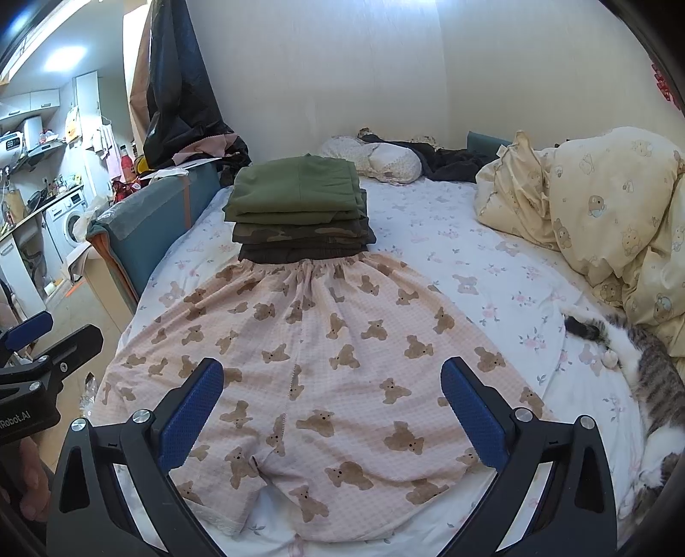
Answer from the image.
What's the distance from my viewpoint to the spot at column 197, row 383 in inches? Tell me briefly. -> Depth: 3.3 in.
Is the spot at column 405, row 427 more distant from the camera than 4 in? (Y/N) -> Y
In the actual world, the spot at column 504, row 267 is how far from the spot at column 197, row 383 in inches? Tell me briefly. -> ~23.3 in
Check: the spot at column 135, row 170 nearer than 27 in to camera? (Y/N) -> N
Quick one: the spot at column 206, row 153 nearer the lens than the spot at column 463, row 327? (Y/N) -> N
Estimate how far from the lens the spot at column 366, row 222 is. Answer in inches. Answer in a sentence. -> The spot at column 366, row 222 sits about 20.9 in away.
